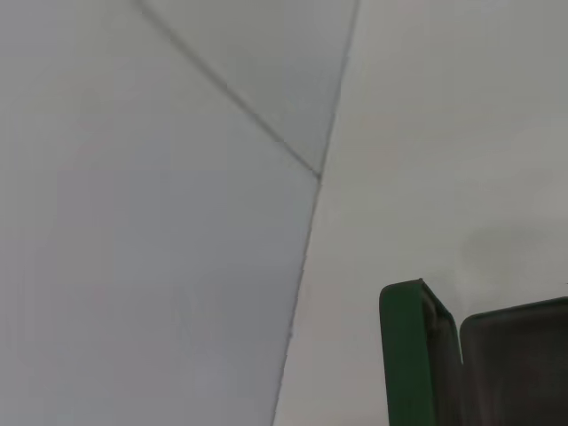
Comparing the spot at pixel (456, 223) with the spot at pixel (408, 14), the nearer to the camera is the spot at pixel (456, 223).
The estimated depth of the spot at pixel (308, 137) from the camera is 43.7 cm.
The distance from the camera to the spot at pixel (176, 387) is 30.0 cm.
